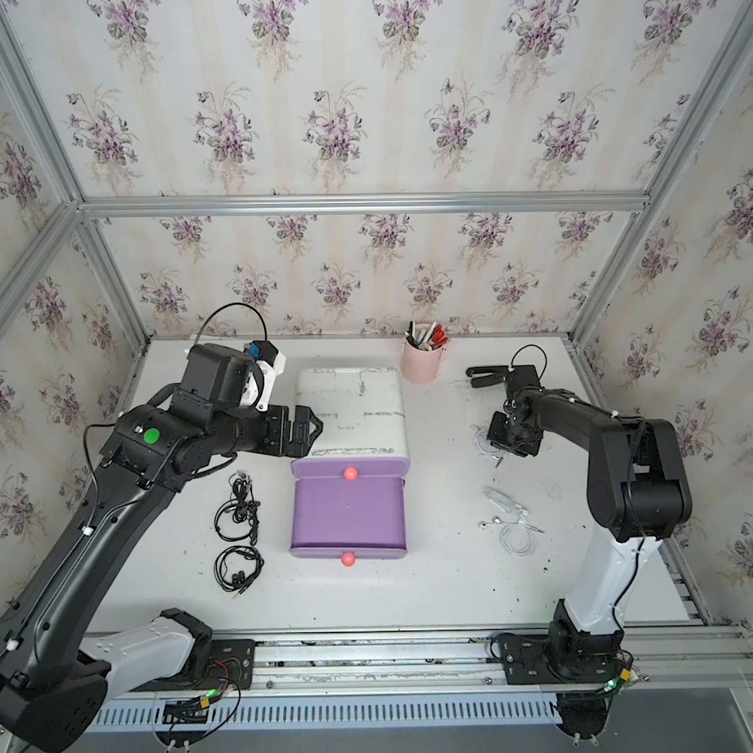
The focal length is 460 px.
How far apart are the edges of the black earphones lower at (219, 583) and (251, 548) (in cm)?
8.0
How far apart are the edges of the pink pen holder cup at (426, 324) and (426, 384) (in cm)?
14.5
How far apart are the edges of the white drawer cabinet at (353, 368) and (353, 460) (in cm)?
18.1
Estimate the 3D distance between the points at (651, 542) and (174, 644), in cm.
61.7
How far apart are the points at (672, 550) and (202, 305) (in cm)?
119.2
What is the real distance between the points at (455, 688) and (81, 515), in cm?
64.1
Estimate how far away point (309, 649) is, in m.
0.769
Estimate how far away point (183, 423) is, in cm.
45.1
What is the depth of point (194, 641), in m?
0.638
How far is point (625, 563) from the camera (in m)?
0.570
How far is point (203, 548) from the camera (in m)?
0.871
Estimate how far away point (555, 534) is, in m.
0.887
